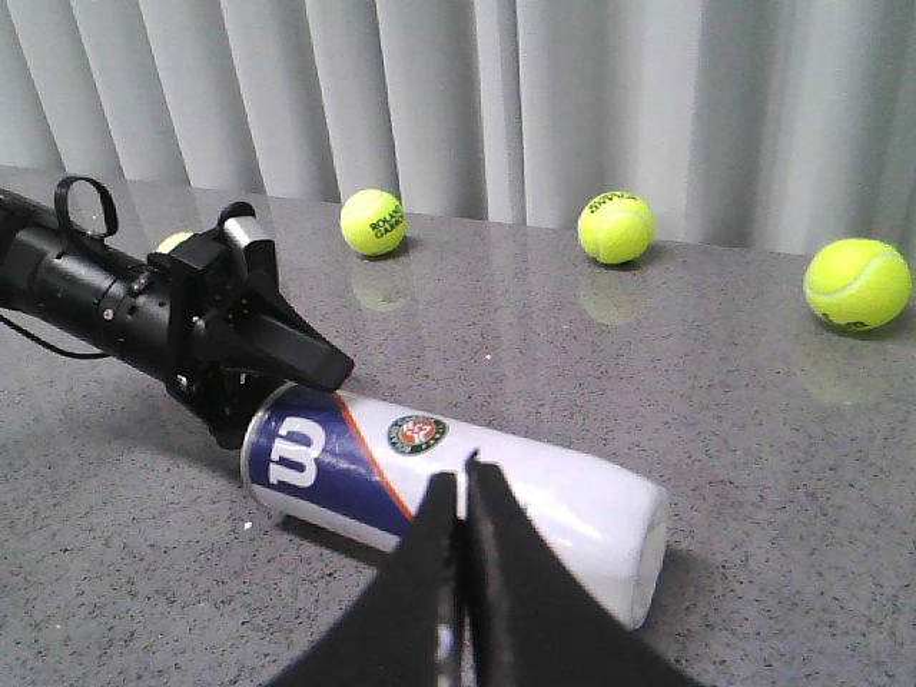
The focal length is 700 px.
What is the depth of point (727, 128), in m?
0.654
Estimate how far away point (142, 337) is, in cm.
38.6
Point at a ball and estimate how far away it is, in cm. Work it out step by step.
Location: (856, 278)
Endpoints: (857, 238), (857, 329)
Size in pixels = 329 - 238 = 91 px
Real size ≈ 6.6 cm
Distance = focal length * real size / size in pixels = 700 * 6.6 / 91 = 50.8 cm
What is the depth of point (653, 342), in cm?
54.2
